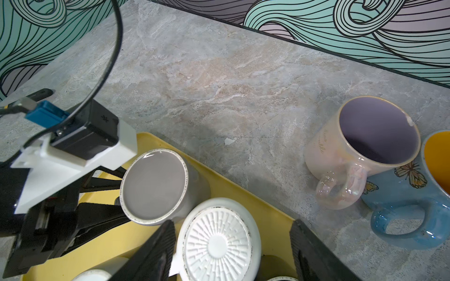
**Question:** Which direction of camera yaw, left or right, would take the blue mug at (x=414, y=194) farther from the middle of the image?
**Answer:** Left.

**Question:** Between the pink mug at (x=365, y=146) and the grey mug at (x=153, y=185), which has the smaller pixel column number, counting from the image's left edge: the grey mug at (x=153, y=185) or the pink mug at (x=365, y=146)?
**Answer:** The grey mug.

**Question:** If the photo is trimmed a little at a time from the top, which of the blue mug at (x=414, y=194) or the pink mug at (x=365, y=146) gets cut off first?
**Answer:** The pink mug.

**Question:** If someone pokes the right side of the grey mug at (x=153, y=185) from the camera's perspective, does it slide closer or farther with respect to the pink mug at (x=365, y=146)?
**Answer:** Farther.

